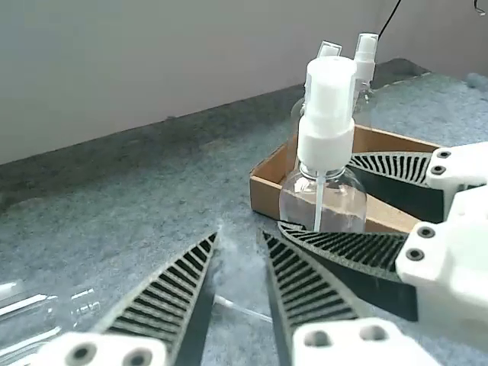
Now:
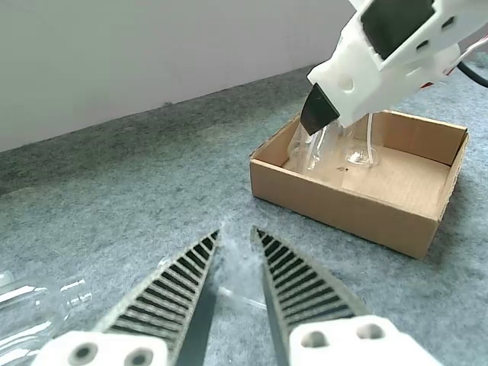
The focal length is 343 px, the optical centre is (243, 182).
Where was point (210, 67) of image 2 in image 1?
[212, 83]
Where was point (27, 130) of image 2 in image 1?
[35, 141]
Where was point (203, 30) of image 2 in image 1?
[206, 48]
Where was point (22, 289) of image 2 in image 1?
[35, 297]
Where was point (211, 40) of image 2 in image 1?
[214, 57]
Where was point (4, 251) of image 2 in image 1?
[14, 259]
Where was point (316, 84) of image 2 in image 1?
moved
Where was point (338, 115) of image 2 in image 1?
moved
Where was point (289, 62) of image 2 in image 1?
[288, 78]
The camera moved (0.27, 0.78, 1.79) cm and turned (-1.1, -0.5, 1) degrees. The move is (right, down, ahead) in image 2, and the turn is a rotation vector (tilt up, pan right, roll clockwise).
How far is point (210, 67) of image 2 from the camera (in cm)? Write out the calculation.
Match in image 1: (212, 83)
Lens distortion: small
With the camera's turn undone = (212, 83) rotated by (1.1, 0.5, -1) degrees = (213, 76)
Parallax in y = 76 - 67 = 9 px, too small to triangulate
Estimated depth ≈ 49.4 cm
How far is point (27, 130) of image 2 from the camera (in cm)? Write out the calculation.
Match in image 1: (35, 141)
Lens distortion: small
With the camera's turn undone = (35, 141) rotated by (1.1, 0.5, -1) degrees = (38, 138)
Parallax in x = 38 - 27 = 11 px
Pixels from centre = 38 - 243 = -205 px
Depth = (focal length · move right - pixels from centre · move ahead) / parallax = (343 · 0.27 - (-205) · 1.79) / 11 = (92.61 - (-366.95)) / 11 = 459.56 / 11 = 41.8 cm
